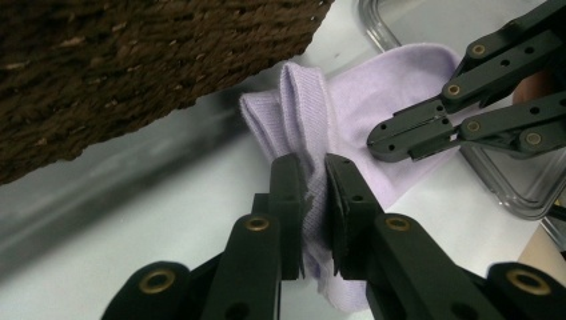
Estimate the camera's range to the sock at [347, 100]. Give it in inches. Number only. 6.4
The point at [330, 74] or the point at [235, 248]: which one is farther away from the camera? point at [330, 74]
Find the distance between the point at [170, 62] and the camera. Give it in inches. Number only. 4.4
